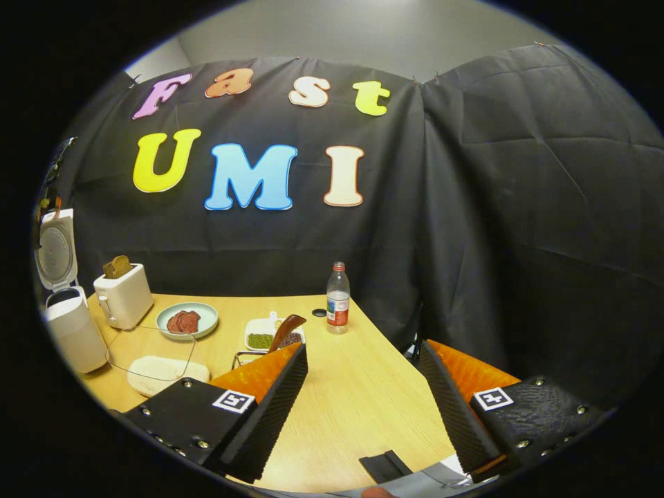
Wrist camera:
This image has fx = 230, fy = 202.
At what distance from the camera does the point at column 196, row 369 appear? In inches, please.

13.8 in

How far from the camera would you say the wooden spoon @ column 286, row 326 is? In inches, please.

15.2 in

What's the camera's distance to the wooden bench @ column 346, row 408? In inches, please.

12.0 in

